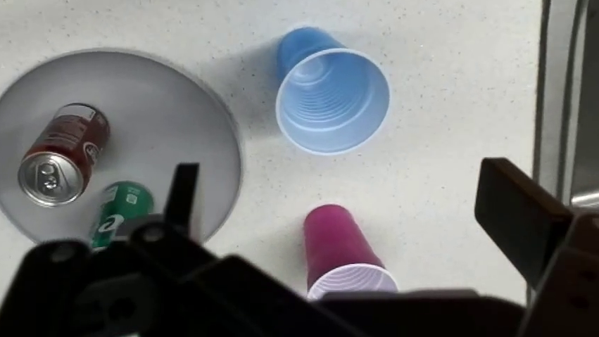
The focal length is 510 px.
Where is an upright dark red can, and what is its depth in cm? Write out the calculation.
Pixel: (65, 149)
Endpoints: (36, 139), (92, 170)
Size in the image = √((92 - 36)² + (170 - 139)²) = 64 px
True size ≈ 5.4 cm
Depth = focal length · true size / size in the image = 510 · 5.4 / 64 = 43.0 cm
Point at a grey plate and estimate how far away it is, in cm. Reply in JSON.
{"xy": [162, 93], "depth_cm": 51.0}
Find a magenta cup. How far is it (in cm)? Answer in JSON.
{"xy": [338, 238], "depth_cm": 52.2}
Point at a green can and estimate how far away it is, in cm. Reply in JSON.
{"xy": [123, 207], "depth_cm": 51.2}
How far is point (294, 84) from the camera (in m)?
0.502
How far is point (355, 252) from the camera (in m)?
0.499
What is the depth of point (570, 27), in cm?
50.5
